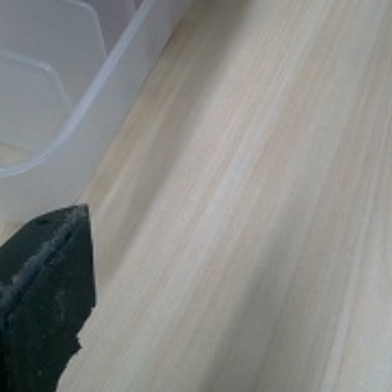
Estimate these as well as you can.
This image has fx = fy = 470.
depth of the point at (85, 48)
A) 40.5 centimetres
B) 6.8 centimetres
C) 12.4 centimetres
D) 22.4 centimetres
D) 22.4 centimetres

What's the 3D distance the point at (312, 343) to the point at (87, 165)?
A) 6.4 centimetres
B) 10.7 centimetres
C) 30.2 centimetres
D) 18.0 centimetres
B) 10.7 centimetres

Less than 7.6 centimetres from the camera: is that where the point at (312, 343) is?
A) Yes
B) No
B) No

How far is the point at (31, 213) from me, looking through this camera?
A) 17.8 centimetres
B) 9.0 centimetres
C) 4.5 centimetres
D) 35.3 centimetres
A) 17.8 centimetres

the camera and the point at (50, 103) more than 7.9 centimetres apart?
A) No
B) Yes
B) Yes

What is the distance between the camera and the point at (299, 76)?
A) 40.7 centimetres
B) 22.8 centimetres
B) 22.8 centimetres

